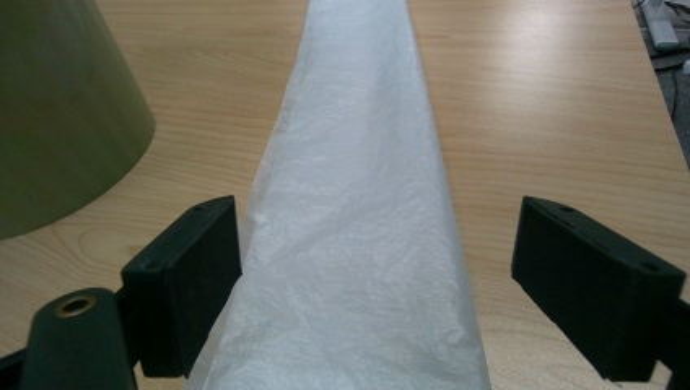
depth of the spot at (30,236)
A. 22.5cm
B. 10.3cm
A
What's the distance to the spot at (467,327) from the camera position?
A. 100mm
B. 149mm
B
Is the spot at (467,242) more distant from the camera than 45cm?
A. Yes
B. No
B
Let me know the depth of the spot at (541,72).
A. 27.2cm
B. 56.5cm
A
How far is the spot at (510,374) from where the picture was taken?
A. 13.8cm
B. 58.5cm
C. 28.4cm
A
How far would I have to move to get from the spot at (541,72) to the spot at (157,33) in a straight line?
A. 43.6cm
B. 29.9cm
A
